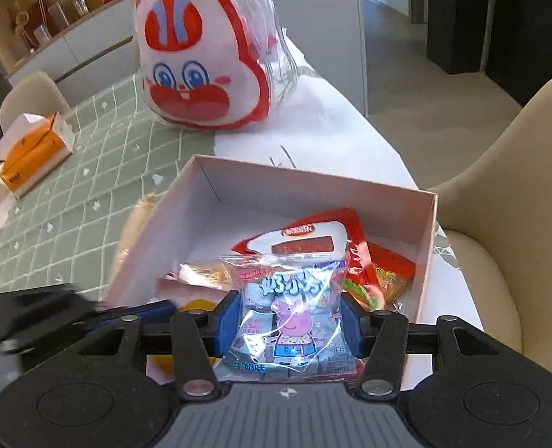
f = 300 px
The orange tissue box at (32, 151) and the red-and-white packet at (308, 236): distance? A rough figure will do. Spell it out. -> Twenty-one inches.
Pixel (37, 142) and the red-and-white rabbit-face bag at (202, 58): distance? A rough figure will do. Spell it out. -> Fifteen inches.
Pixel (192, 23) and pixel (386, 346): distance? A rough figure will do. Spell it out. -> Thirteen inches.
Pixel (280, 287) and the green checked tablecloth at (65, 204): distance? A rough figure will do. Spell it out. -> Sixteen inches.
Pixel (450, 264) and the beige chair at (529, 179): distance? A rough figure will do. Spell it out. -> Thirteen inches.
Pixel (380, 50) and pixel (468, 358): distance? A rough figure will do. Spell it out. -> Ninety-eight inches.
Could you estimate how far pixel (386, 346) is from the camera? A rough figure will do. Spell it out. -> Three inches.
